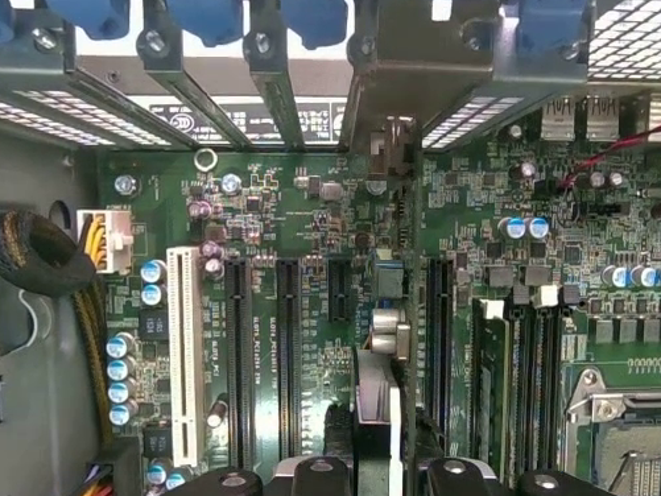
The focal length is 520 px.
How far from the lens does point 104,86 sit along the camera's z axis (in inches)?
4.64

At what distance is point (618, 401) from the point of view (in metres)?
0.216

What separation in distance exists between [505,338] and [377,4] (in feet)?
0.441

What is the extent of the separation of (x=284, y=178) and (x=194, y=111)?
0.240 ft

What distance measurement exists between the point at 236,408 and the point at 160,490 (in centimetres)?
4.5

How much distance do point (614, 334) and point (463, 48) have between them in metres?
0.165

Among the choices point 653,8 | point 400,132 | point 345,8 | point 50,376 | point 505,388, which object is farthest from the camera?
point 505,388

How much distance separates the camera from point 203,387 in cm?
21.4

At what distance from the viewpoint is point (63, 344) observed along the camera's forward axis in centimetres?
19.6

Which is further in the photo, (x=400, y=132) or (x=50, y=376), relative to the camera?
(x=50, y=376)

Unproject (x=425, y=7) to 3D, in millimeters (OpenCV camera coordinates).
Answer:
(18, -46, 100)

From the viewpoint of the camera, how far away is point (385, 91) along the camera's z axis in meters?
0.120

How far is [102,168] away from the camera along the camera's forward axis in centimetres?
21.2

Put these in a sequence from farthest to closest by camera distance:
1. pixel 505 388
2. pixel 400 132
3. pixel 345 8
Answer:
pixel 505 388
pixel 400 132
pixel 345 8

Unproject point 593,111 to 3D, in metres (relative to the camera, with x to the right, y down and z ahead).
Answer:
(0.101, -0.052, 0.195)

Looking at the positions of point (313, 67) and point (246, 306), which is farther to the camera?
point (246, 306)

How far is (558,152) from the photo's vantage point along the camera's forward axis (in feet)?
0.692

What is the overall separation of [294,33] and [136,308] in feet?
0.490

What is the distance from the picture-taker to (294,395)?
0.709 ft

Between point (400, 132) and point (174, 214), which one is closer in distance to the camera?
point (400, 132)

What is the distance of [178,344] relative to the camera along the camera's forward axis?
0.204 metres

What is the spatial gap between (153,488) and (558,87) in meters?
0.207

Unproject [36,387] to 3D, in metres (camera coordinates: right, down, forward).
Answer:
(-0.100, 0.047, 0.178)
